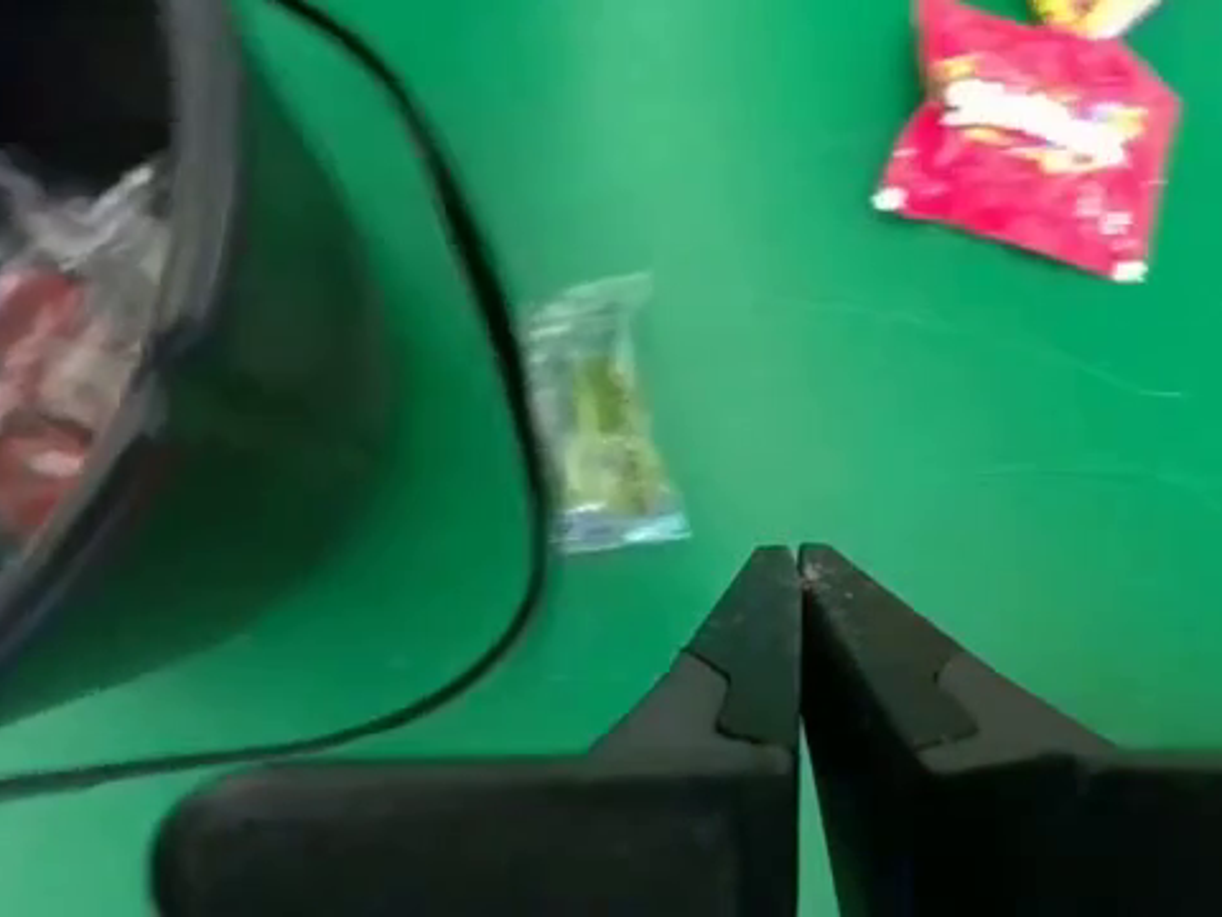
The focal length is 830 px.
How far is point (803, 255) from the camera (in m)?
0.243
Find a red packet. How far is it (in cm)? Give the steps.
Pixel: (1029, 156)
Endpoints: (918, 110), (1165, 173)
Apparent size = sqrt((1165 - 918)^2 + (173 - 110)^2) = 255 px
True size ≈ 7.9 cm
Distance from the camera = focal length * true size / apparent size = 830 * 7.9 / 255 = 25.7 cm
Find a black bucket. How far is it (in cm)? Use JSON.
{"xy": [95, 85], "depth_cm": 20.7}
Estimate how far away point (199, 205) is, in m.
0.099
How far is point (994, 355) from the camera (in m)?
0.241
